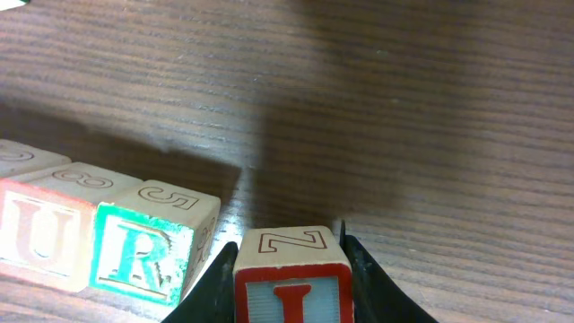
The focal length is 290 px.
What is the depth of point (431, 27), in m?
0.101
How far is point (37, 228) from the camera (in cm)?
8.7
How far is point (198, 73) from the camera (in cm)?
10.7
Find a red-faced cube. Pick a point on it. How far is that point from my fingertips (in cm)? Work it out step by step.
Where the fingertips would meet: pixel (283, 267), depth ≈ 9.5 cm
Red-faced cube: pixel (291, 268), depth ≈ 7.1 cm
Ahead = object depth − fingertip depth = 7.1 − 9.5 = -2.4 cm
Right of the fingertips ≈ 0.2 cm
Down from the fingertips ≈ -0.8 cm
Total distance = √(ahead² + right² + down²) = √((-2.4)² + 0.2² + (-0.8)²) = 2.5 cm
